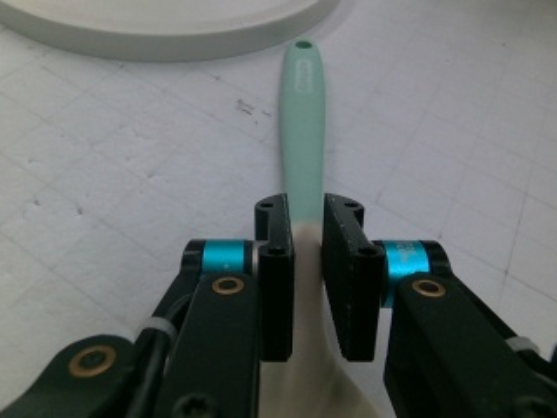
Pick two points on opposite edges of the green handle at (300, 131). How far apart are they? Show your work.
Physical span ≈ 1.7 cm
Edges: (281, 131), (324, 131)
Span in the image = 324 − 281 = 43 px
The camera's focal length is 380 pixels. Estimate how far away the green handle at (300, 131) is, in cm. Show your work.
Distance = focal length × physical span ÷ span in the image = 380 × 1.7 ÷ 43 = 15.0 cm
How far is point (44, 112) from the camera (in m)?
0.140
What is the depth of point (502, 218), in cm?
13.5
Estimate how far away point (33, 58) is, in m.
0.156
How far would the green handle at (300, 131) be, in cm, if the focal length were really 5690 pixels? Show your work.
Distance = focal length × physical span ÷ span in the image = 5690 × 1.7 ÷ 43 = 225.0 cm
